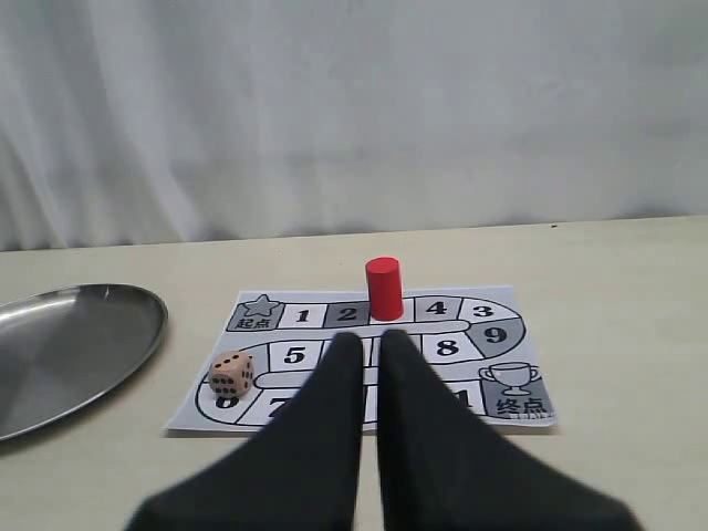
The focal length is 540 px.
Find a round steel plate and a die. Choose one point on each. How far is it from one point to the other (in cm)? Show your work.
Round steel plate: pixel (65, 344), depth: about 56.8 cm
Die: pixel (230, 374), depth: about 44.8 cm
Difference in the image plane: about 19.6 cm
Depth difference = 56.8 - 44.8 = 12.0 cm
Straight-line distance = sqrt(difference in the image plane^2 + depth difference^2) = sqrt(19.6^2 + 12.0^2) = 23.0 cm
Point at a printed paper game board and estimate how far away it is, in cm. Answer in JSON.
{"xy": [505, 412], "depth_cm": 40.8}
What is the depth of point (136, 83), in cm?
70.2
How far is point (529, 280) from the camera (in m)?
0.58
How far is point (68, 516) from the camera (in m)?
0.37
